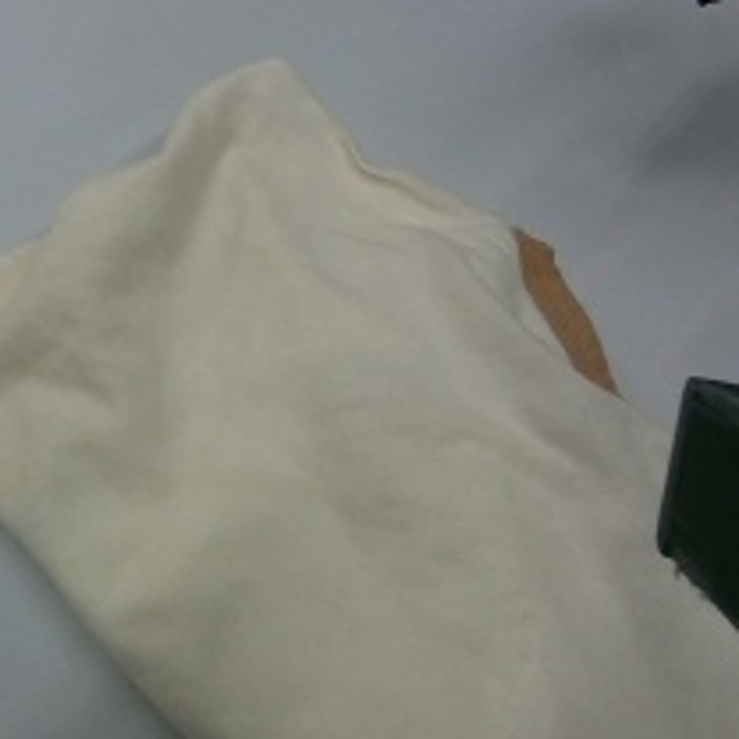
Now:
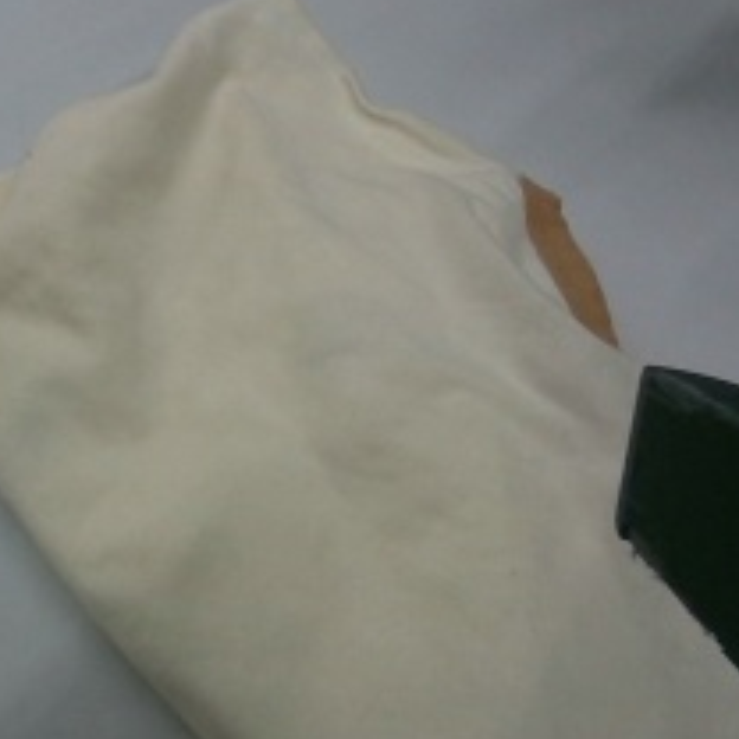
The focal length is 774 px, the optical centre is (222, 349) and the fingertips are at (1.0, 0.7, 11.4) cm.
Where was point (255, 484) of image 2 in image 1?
[274, 538]
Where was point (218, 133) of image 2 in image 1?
[225, 200]
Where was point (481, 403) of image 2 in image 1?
[487, 451]
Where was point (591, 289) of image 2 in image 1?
[587, 336]
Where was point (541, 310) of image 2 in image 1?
[540, 360]
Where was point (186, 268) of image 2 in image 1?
[200, 331]
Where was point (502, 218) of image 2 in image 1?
[498, 271]
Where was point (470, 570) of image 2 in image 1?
[484, 614]
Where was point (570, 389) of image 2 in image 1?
[572, 435]
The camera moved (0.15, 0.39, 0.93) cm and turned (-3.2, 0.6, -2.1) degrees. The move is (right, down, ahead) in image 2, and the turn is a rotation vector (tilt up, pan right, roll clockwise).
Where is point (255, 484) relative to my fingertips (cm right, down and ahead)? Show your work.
Match in image 1: (274, 538)
Lens distortion: small
With the camera's turn undone = (274, 538) rotated by (3.2, -0.6, 2.1) degrees = (259, 494)
Disparity in y = 494 - 484 = 10 px
Pixels from centre = 494 - 349 = 145 px
Depth = (focal length * move down - pixels from centre * move ahead) / disparity = (774 * 0.39 - 145 * 0.93) / 10 = (301.86 - 134.85) / 10 = 167.01 / 10 = 16.7 cm
Right of the camera = (x - centre x) * depth / focal length = (255 - 222) * 16.7 / 774 = 0.7 cm
Down from the camera = (y - centre y) * depth / focal length = (484 - 349) * 16.7 / 774 = 2.9 cm
From the fingertips = (right, down, depth) - fingertips = (0.7, 2.9, 16.7) - (1.0, 0.7, 11.4) = (-0.3, 2.2, 5.3) cm
Between the fingers? no
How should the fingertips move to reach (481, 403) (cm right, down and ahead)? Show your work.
Match in image 1: (487, 451)
Lens distortion: small, but the parallax is too slight for a reliable depth
Depth ~ 15.8 cm
Right of the camera = (x - centre x) * depth / focal length = (481 - 222) * 15.8 / 774 = 5.3 cm
Down from the camera = (y - centre y) * depth / focal length = (403 - 349) * 15.8 / 774 = 1.1 cm
From the fingertips = (right, down, depth) - fingertips = (5.3, 1.1, 15.8) - (1.0, 0.7, 11.4) = (4.3, 0.4, 4.4) cm
Between the fingers? no
